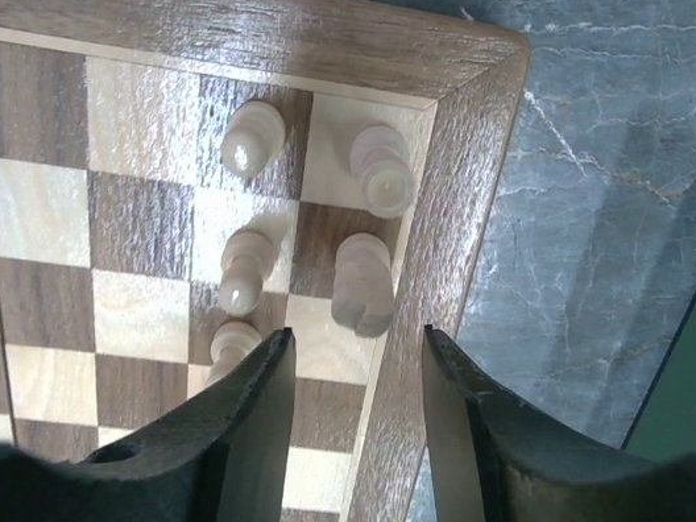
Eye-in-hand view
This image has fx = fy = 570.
Operator: Which is the more faraway one, pixel 508,314 or pixel 86,50?
Robot: Pixel 508,314 is the more distant one.
Operator: Which is the more faraway one, pixel 70,436 or pixel 269,510?
Robot: Pixel 70,436 is the more distant one.
Operator: Which is the more faraway one, pixel 355,5 or pixel 547,465?
Robot: Pixel 355,5 is the more distant one.
Operator: Give me the depth of pixel 161,117.
Robot: Maybe 15.5 centimeters.
